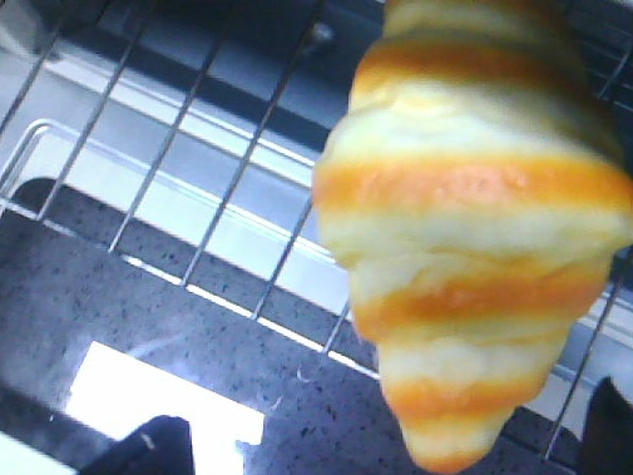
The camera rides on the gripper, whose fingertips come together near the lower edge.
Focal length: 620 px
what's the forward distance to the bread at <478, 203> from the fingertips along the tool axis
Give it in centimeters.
3.6 cm

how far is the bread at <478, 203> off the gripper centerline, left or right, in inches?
right by 0.8 in

